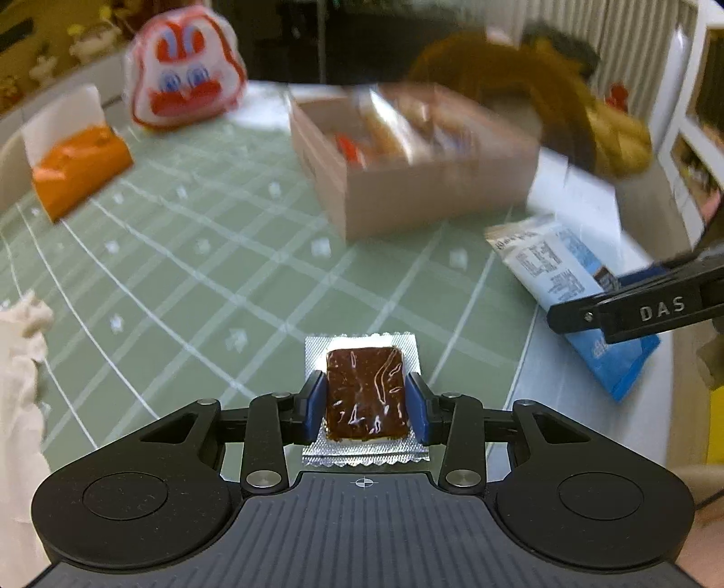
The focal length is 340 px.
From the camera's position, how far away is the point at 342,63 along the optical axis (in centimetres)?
194.1

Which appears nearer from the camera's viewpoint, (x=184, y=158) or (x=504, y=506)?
(x=504, y=506)

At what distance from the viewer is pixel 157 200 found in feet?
1.06

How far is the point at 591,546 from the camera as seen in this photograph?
35mm

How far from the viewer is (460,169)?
25.7 cm

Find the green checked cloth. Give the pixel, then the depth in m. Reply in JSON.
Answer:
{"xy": [181, 272], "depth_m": 0.251}

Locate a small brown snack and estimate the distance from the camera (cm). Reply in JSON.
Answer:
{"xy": [364, 392], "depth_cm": 15.0}

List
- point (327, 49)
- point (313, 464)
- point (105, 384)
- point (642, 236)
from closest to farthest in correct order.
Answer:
point (313, 464) < point (105, 384) < point (642, 236) < point (327, 49)

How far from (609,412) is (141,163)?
60.5 centimetres

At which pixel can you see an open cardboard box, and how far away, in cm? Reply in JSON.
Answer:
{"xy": [407, 199], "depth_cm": 26.2}

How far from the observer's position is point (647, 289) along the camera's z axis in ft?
0.34

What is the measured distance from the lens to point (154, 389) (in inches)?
7.27

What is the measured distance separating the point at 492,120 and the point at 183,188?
35.7cm

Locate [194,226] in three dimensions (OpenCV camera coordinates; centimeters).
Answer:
(-16.0, -7.0, 28.9)

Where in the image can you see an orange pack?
(79, 170)

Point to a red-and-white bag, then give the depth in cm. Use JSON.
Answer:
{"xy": [183, 68], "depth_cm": 39.5}

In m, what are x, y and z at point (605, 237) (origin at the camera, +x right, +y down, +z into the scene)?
(0.263, -0.068, 0.294)

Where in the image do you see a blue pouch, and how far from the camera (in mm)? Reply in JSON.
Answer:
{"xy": [561, 276], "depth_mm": 199}

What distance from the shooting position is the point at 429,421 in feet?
0.33

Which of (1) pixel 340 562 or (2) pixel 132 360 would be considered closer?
(1) pixel 340 562

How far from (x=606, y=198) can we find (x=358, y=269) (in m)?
0.35

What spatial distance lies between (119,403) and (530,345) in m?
0.28

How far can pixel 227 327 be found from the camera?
21.8 cm
